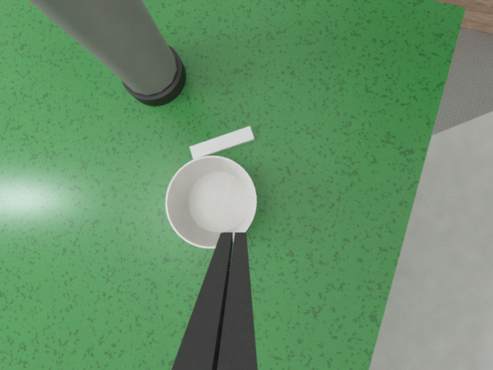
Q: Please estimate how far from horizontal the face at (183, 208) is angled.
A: ~68°
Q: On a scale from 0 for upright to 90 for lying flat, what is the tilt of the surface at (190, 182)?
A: ~23°
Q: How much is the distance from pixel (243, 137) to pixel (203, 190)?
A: ~3.6 inches
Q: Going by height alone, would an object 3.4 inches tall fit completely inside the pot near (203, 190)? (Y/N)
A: N
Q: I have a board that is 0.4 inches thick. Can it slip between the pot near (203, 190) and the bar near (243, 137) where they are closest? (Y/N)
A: Y
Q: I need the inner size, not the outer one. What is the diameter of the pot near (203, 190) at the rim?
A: ~4.0 inches
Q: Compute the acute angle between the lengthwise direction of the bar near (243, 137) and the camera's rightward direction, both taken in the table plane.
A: ~18°
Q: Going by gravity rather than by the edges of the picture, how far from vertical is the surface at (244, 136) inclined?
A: ~90°
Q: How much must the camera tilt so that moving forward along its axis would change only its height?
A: ~7°
